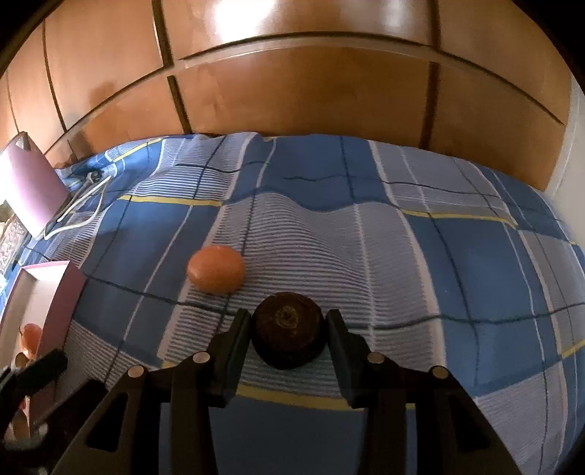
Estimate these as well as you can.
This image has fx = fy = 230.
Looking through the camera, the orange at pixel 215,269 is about 13 cm away.
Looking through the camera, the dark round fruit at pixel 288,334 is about 10 cm away.
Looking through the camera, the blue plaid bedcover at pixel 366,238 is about 16 cm away.
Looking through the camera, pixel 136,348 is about 12 cm away.
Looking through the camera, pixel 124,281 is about 16 cm away.
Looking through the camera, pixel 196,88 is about 25 cm away.
